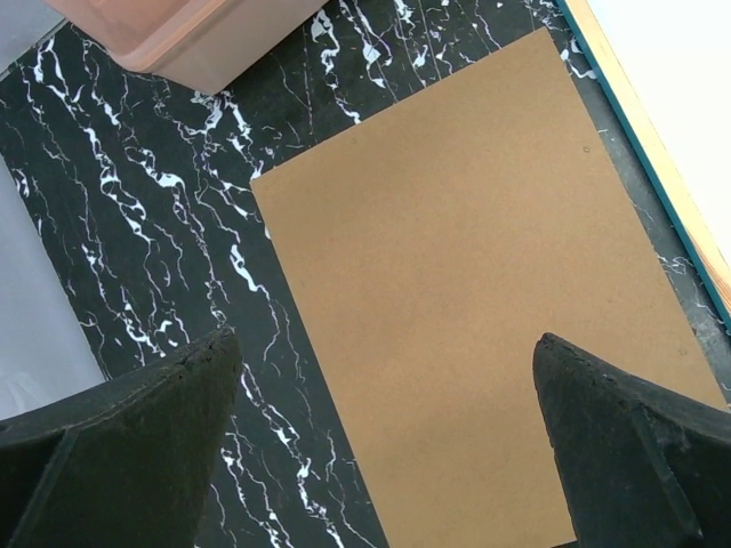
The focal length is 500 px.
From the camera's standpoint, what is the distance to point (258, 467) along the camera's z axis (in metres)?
0.486

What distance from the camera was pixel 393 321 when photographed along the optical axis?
44.6 cm

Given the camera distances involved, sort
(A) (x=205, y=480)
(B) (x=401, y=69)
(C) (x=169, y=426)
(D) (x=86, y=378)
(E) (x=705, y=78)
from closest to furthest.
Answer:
(C) (x=169, y=426) < (A) (x=205, y=480) < (E) (x=705, y=78) < (B) (x=401, y=69) < (D) (x=86, y=378)

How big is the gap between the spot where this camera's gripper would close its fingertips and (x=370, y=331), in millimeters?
305

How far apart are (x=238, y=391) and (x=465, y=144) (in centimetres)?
32.0

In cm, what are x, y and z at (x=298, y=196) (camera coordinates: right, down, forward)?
(-6.3, -7.4, 47.8)

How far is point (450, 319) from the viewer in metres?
0.430

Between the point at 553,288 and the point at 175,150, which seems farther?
the point at 175,150

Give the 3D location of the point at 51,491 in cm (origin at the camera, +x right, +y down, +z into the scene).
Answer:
(-4.3, 3.0, 7.0)

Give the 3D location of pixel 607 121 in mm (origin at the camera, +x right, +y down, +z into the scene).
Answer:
(200, -126, 396)

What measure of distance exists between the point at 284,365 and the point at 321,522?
0.496 ft

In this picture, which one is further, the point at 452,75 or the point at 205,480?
the point at 452,75

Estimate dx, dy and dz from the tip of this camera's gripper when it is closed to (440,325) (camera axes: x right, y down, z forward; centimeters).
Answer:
(6.0, 2.7, 28.3)

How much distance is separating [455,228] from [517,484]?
225mm

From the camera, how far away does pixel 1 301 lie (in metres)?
0.514

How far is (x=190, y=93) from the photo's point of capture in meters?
0.520

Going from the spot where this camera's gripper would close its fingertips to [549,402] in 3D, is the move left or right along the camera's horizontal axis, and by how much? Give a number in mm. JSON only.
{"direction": "right", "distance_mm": 44}

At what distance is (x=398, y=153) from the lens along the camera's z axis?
448mm

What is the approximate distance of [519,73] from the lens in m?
0.416

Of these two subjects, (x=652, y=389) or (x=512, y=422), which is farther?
(x=512, y=422)

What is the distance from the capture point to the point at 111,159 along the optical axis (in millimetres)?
549

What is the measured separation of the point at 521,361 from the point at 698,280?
0.501ft

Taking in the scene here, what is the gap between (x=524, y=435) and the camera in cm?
40.7

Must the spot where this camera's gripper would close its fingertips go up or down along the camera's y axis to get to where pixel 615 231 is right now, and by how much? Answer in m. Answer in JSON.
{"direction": "up", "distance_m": 0.054}

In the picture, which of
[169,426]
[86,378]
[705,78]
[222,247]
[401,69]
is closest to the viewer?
[169,426]

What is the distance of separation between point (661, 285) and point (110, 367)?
1.783 feet

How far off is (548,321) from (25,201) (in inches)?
23.07
